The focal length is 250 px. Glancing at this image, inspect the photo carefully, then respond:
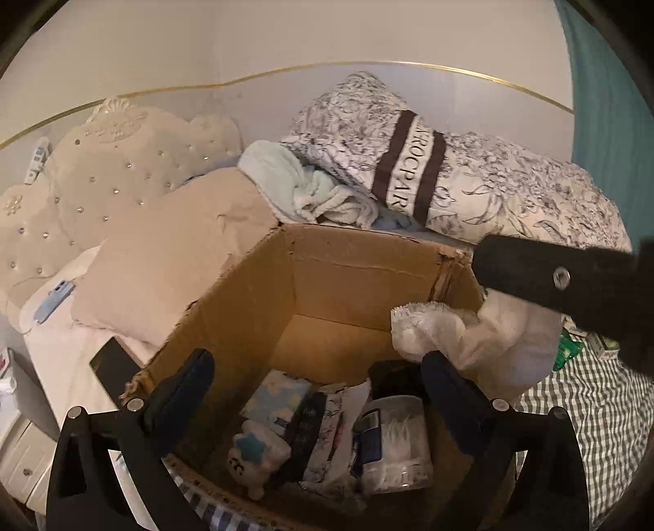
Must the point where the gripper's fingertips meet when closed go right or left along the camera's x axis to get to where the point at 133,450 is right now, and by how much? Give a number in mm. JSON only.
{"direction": "left", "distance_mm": 50}

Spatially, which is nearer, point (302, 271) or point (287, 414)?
point (287, 414)

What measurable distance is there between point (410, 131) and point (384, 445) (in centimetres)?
58.1

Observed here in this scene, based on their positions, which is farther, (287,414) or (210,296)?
(287,414)

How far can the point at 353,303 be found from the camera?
0.33 meters

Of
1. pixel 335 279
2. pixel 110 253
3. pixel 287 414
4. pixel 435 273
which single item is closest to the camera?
pixel 287 414

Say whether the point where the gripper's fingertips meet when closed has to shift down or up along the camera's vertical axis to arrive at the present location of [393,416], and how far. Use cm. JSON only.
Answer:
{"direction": "down", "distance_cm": 8.0}

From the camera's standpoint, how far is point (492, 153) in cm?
50.3

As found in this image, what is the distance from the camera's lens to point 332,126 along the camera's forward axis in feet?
2.20

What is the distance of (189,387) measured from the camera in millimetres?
80

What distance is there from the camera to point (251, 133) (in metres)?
1.33

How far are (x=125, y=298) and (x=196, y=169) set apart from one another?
1.03 meters

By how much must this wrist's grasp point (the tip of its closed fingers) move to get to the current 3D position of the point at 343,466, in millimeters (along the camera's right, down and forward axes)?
(21, 110, 26)

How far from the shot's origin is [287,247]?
30.2 centimetres

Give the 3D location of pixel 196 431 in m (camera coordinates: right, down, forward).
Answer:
(-0.107, 0.134, 0.175)

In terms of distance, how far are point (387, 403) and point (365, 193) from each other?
459mm

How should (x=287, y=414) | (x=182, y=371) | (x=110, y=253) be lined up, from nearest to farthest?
(x=182, y=371), (x=287, y=414), (x=110, y=253)

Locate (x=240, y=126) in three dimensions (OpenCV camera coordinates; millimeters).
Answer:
(-487, -969, 1327)

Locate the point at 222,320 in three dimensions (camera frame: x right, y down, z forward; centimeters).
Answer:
(-8.3, 3.6, 20.9)

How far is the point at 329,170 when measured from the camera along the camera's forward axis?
0.56 meters

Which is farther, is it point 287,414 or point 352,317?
point 352,317

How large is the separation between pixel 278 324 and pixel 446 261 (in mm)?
221

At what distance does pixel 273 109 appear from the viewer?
46.93 inches

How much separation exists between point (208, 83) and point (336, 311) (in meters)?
1.60

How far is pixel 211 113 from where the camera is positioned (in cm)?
116.4

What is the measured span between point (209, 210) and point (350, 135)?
0.39 m

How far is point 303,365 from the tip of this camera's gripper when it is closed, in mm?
185
